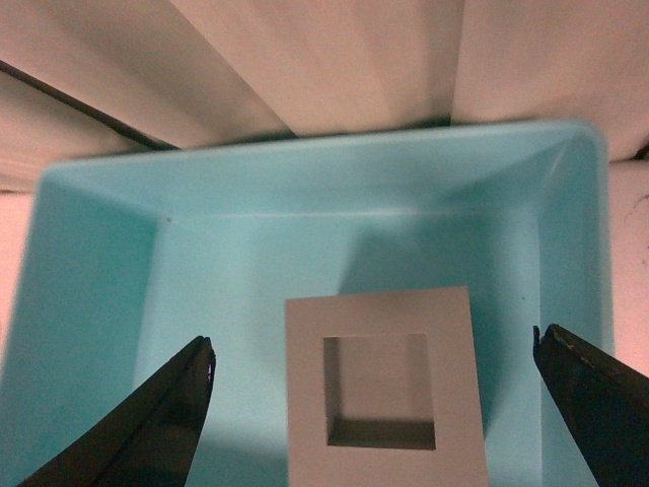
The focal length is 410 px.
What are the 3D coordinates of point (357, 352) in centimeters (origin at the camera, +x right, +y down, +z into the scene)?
(1.6, 5.2, 20.1)

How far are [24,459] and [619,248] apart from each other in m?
0.38

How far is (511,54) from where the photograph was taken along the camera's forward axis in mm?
127

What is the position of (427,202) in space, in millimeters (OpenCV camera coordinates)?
(63, -29, 252)

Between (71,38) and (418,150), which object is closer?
(71,38)

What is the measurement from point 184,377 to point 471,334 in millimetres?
132

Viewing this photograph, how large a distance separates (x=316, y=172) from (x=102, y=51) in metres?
0.11

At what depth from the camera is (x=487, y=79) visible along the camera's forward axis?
143 mm

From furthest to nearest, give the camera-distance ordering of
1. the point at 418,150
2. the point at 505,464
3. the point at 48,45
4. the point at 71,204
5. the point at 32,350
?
the point at 71,204
the point at 32,350
the point at 505,464
the point at 418,150
the point at 48,45

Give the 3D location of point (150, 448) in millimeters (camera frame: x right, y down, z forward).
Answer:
(-32, 36, 72)

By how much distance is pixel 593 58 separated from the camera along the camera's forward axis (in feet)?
0.43

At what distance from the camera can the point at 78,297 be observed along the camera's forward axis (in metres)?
0.28

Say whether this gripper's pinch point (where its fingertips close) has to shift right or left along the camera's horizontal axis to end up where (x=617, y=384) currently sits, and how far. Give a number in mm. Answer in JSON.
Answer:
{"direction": "right", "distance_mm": 48}

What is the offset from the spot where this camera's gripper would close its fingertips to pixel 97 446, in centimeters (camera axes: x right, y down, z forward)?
(-4.5, 1.0, -3.5)

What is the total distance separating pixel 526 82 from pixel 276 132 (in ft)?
0.40

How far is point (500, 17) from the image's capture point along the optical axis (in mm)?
110

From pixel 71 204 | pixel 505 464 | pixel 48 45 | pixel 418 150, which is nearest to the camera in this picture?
pixel 48 45

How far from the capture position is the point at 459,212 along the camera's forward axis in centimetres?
26.2

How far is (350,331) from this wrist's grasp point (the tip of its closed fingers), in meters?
0.10

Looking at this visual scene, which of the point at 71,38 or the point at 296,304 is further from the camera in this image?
the point at 296,304

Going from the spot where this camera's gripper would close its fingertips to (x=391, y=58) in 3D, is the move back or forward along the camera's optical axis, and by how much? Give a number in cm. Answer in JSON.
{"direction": "forward", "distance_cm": 4.1}

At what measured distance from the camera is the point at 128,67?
0.16 meters

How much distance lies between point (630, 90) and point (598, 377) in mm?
129

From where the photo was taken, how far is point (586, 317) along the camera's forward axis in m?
0.16

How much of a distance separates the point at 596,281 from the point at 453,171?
0.272 feet

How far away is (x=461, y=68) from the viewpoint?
5.59 inches

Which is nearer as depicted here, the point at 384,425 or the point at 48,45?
the point at 48,45
